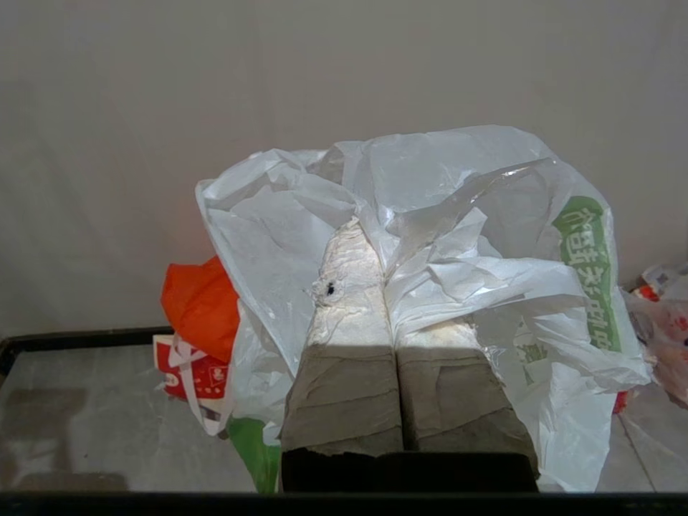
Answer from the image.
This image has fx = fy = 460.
the point at x=271, y=28 z distance from camera (centimeters) ... 56.8
farther from lens, the point at x=628, y=84 or the point at x=645, y=469 ... point at x=645, y=469
closest to lens, the point at x=170, y=77 or the point at x=112, y=323 ... point at x=170, y=77
the point at x=622, y=479 vs the point at x=91, y=421 nearer camera ... point at x=622, y=479
